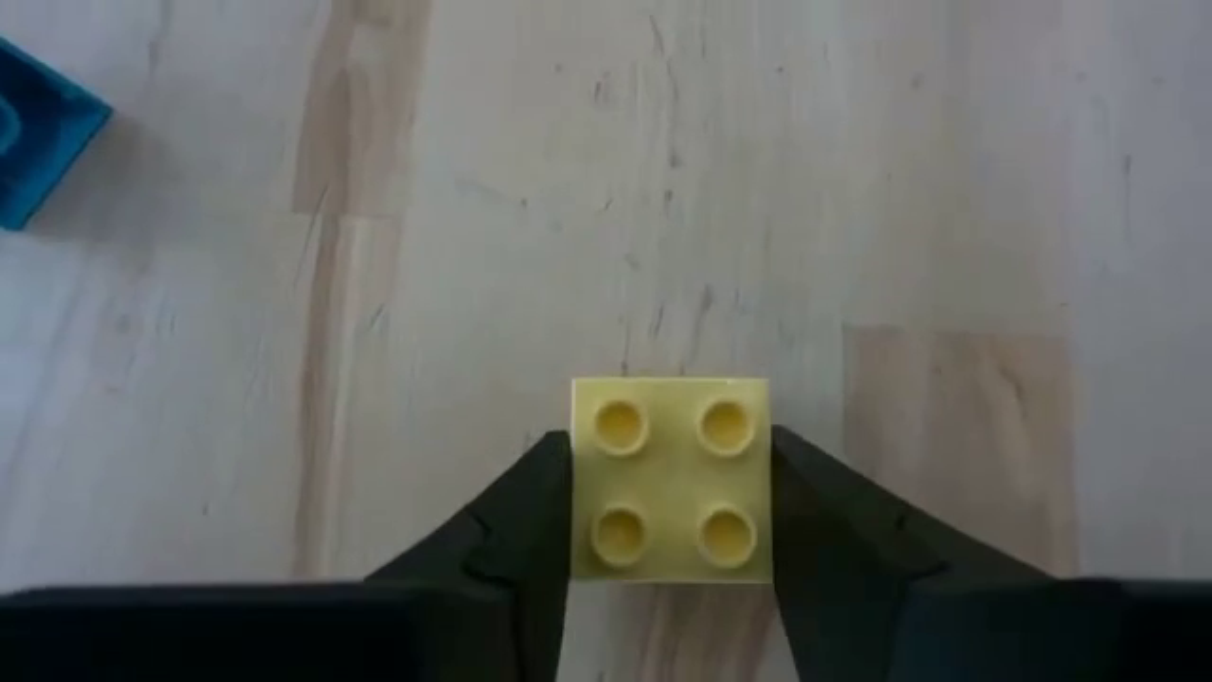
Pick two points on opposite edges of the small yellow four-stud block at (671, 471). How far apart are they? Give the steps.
Real span ~ 3.2 cm
Endpoints: (671, 377), (671, 582)
Apparent span = 582 - 377 = 205 px
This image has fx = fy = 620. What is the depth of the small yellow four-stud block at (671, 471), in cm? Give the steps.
Distance = focal length * real span / apparent span = 620 * 3.2 / 205 = 9.7 cm
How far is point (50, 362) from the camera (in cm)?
11.8
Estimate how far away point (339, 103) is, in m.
0.12
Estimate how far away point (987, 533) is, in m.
0.11
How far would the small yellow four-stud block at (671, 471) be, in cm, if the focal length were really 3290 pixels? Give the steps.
Distance = focal length * real span / apparent span = 3290 * 3.2 / 205 = 51.4 cm
